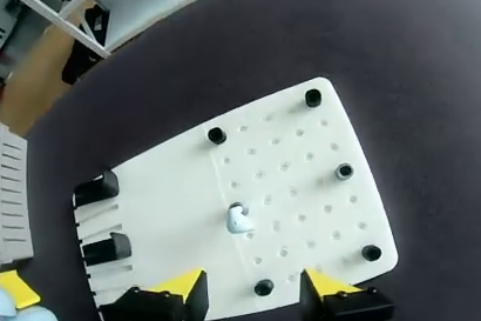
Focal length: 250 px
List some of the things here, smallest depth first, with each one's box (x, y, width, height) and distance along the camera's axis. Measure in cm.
- black cylindrical peg: [361, 245, 21, 17], 15.7 cm
- black cylindrical peg: [255, 280, 20, 16], 17.0 cm
- black cylindrical peg: [305, 88, 16, 20], 18.0 cm
- white plastic pegboard: [75, 78, 323, 242], 18.5 cm
- black cylindrical peg: [208, 127, 18, 18], 19.2 cm

